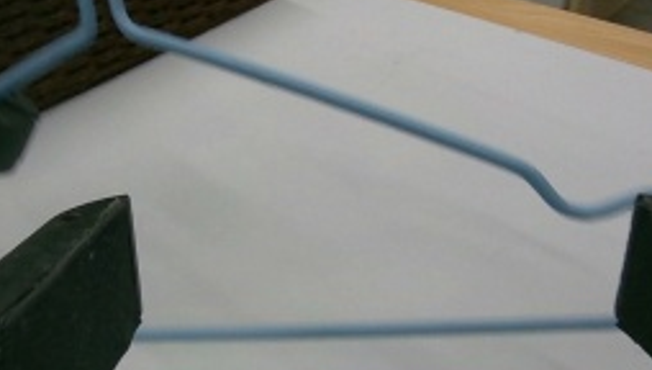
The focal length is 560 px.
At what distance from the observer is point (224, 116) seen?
0.39 m

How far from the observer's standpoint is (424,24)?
0.47 m

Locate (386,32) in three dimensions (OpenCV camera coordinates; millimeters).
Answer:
(50, -127, 463)

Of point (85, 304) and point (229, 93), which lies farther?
point (229, 93)

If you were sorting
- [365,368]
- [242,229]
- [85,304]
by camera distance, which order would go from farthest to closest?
[242,229], [365,368], [85,304]

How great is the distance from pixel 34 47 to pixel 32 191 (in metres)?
0.11

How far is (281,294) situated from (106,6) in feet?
0.89

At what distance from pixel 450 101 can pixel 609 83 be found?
0.359 ft

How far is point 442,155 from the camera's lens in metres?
0.34

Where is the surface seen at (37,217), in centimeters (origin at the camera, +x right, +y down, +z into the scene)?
(-17.2, 1.9, 33.2)

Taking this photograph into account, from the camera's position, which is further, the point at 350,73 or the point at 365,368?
the point at 350,73

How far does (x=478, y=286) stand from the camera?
0.872 feet

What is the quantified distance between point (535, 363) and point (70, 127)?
0.34m

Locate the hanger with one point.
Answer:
[114,6]

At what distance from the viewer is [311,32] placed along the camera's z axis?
474mm

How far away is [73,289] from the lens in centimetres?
7.3

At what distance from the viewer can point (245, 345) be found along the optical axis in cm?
25.5

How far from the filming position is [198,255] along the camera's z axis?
0.30 meters
